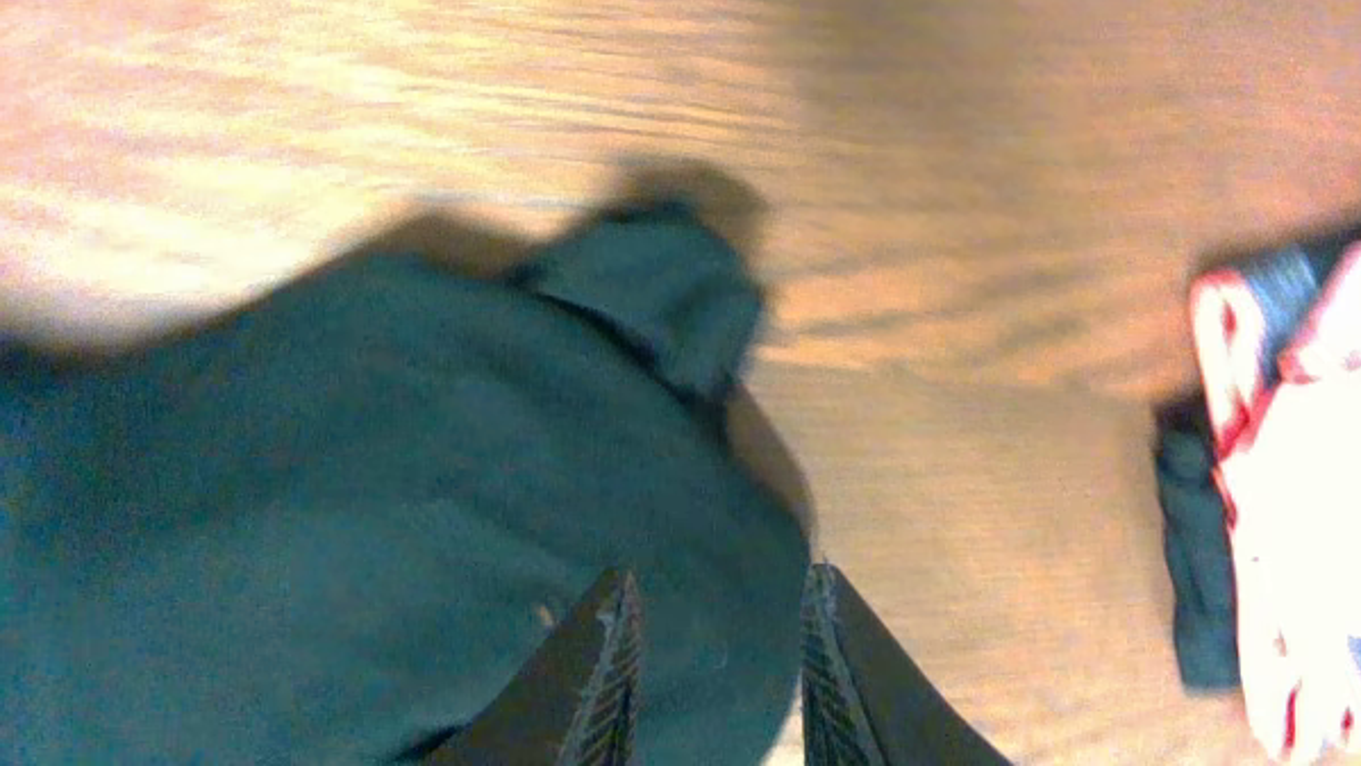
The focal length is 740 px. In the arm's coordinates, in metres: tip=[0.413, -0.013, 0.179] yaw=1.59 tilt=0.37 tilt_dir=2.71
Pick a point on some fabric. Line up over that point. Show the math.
Fabric: pixel (326, 494)
Going straight down, the gripper lands at: (640, 404)
Gap right in the picture ≈ -0.106 m
Gap up in the picture ≈ -0.028 m
Picture right, in the arm's axes = (cos(yaw), sin(yaw)) = (cos(1.59), sin(1.59)) = (-0.019, 1.000)
Picture up, in the arm's axes = (-sin(yaw), cos(yaw)) = (-1.000, -0.019)
Move = gap right × picture right + gap up × picture up = -0.106 × (-0.019, 1.000) + (-0.028) × (-1.000, -0.019) = (0.030, -0.105) m
Goal = tip + move = (0.413, -0.013) + (0.030, -0.105) = (0.443, -0.118) m
Distance to move = √(0.030² + (-0.105)²) = 0.109 m
Lined up already (within 0.02 m)? 0.109 ≥ 0.02, so no
